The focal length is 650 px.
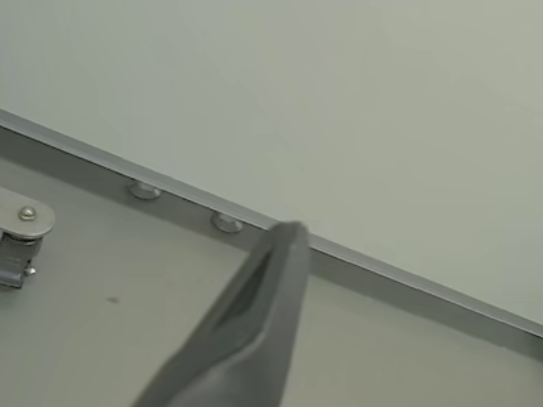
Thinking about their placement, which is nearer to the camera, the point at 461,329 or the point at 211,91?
the point at 211,91

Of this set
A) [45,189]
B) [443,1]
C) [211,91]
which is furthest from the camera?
[45,189]

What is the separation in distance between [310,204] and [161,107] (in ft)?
0.63

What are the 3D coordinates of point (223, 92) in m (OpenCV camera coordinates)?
(-0.045, -0.115, 0.703)

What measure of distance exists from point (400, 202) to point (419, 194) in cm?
2.6

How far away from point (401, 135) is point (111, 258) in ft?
1.17

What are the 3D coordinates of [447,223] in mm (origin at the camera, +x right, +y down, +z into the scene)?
(210, 22, 745)

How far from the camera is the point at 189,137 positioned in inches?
29.16

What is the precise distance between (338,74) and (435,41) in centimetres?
10.5

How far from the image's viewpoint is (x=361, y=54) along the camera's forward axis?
65.1cm

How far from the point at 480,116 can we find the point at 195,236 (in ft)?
1.28

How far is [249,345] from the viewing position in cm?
8.8

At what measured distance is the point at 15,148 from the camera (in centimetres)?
85.8

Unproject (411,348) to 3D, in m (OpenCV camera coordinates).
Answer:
(0.186, 0.193, 0.829)

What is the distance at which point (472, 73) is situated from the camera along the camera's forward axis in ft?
2.09

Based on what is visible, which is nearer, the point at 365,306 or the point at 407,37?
the point at 407,37

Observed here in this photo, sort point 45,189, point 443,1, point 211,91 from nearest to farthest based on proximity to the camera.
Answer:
point 443,1 < point 211,91 < point 45,189

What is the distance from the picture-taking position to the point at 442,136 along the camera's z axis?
68.3 centimetres

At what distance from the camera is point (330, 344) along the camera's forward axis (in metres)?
0.79

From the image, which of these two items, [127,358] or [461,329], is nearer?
[127,358]

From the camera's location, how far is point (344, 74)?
66.6cm

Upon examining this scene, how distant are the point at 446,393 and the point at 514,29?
1.498 ft

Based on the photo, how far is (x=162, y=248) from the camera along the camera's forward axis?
816 mm
